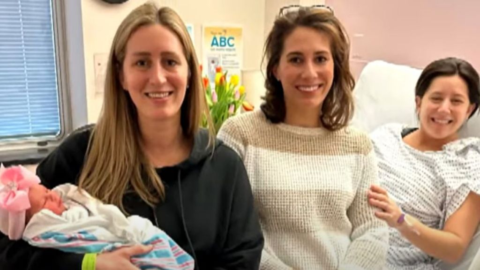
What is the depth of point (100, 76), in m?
2.182
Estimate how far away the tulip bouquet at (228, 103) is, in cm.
215.2
